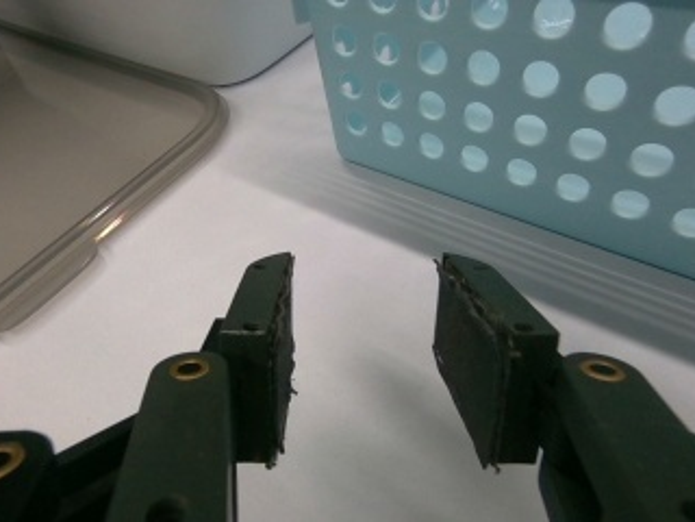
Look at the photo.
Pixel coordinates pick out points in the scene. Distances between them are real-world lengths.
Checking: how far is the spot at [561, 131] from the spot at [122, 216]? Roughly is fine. 16 cm
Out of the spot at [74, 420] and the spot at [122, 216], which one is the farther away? My answer is the spot at [122, 216].
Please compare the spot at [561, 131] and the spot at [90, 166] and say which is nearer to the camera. The nearer one is the spot at [561, 131].
